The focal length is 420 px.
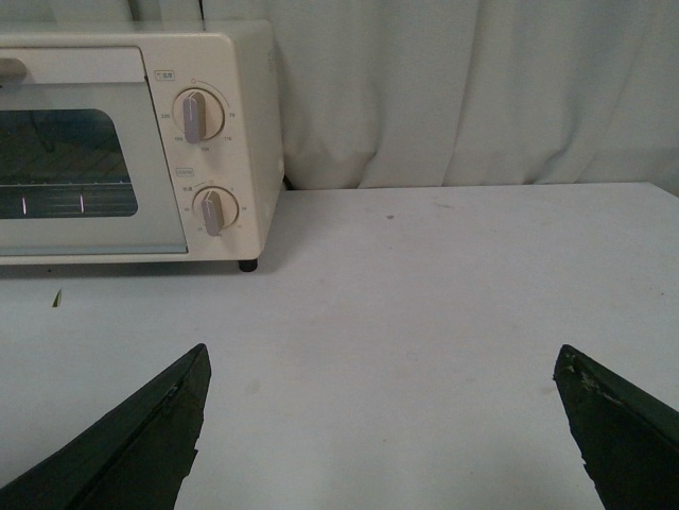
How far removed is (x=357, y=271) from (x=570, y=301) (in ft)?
0.613

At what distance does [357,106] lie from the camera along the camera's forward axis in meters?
0.495

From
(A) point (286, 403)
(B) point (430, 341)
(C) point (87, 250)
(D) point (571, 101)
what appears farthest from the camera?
(D) point (571, 101)

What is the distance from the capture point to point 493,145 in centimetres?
52.2

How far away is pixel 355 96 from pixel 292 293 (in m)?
0.255

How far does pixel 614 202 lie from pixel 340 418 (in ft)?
1.489

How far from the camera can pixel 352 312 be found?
35.0 centimetres

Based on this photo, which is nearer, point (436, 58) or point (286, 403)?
point (286, 403)

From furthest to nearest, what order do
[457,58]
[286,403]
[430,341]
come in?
1. [457,58]
2. [430,341]
3. [286,403]

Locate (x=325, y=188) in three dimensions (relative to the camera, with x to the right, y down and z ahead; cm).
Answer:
(-2.0, -9.5, 56.4)

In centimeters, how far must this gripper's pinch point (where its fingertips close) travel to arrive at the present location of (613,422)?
5.0

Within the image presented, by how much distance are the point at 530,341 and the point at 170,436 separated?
0.297 metres

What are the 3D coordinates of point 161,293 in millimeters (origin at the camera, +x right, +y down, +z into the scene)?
(-157, 30, 372)

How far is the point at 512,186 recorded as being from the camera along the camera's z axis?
22.01 inches

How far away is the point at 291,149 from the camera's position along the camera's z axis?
0.522 meters

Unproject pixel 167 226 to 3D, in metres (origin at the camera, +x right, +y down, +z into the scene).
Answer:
(-0.144, -0.028, 0.351)

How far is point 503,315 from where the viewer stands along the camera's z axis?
0.344 meters

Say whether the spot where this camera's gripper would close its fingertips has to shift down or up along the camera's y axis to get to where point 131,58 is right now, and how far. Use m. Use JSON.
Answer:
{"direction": "up", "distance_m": 0.157}

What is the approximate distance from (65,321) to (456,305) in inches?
12.72

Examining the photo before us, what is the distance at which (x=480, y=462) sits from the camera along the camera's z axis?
0.771 ft

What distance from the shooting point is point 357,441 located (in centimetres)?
24.8

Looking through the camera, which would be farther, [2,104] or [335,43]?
[335,43]

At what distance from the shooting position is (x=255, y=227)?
1.149 ft

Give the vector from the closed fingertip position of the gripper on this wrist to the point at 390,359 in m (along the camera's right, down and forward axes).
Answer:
(0.029, 0.049, 0.203)

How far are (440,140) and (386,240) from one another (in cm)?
16.0

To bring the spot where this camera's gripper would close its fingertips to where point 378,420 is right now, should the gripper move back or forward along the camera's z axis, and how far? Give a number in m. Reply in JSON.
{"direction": "forward", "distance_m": 0.160}

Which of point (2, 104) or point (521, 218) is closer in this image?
point (2, 104)
